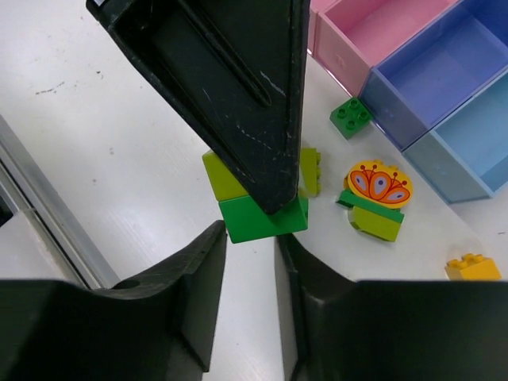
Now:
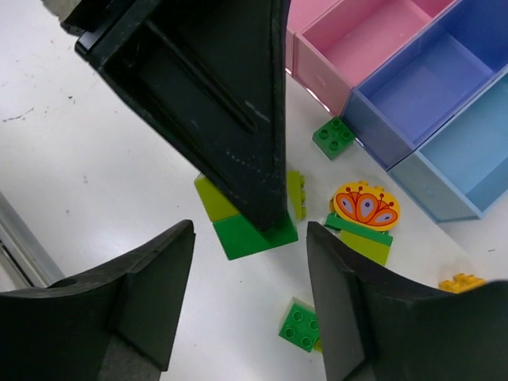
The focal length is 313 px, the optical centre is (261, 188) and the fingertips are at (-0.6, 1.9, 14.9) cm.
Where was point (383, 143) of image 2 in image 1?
[400, 123]
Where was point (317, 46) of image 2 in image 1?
[339, 26]
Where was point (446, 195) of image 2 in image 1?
[459, 176]
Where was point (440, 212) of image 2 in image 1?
[452, 193]
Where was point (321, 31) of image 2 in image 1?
[343, 10]
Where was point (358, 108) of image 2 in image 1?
[376, 88]
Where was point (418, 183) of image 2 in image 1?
[432, 164]
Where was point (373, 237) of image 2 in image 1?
[384, 214]
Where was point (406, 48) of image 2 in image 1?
[428, 29]
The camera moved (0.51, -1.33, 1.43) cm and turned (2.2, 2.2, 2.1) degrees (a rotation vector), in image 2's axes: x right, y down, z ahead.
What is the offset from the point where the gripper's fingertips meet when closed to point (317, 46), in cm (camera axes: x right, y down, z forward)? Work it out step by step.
In image 1: (339, 26)
Lens distortion: small
With the camera's turn undone = (339, 26) rotated by (-2.2, -2.2, -2.1) degrees = (319, 40)
Parallax in y = 40 - 46 = -6 px, too small to triangulate
Depth by eye: about 33.2 cm
Right of the camera: about 6.1 cm
Down from the camera: about -15.2 cm
Offset = (right, down, depth) - fingertips = (6.1, -15.2, 33.2) - (-0.6, 1.9, 14.9) = (6.7, -17.1, 18.3) cm
Between the fingers? no
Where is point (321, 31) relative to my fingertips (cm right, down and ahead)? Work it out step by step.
In image 1: (343, 10)
Lens distortion: small
With the camera's turn undone = (343, 10) rotated by (-2.2, -2.2, -2.1) degrees = (323, 24)
Parallax in y = 24 - 31 = -7 px, too small to triangulate
Depth by eye: about 31.3 cm
Right of the camera: about 6.1 cm
Down from the camera: about -15.9 cm
Offset = (right, down, depth) - fingertips = (6.1, -15.9, 31.3) - (-0.6, 1.9, 14.9) = (6.7, -17.8, 16.4) cm
Between the fingers? no
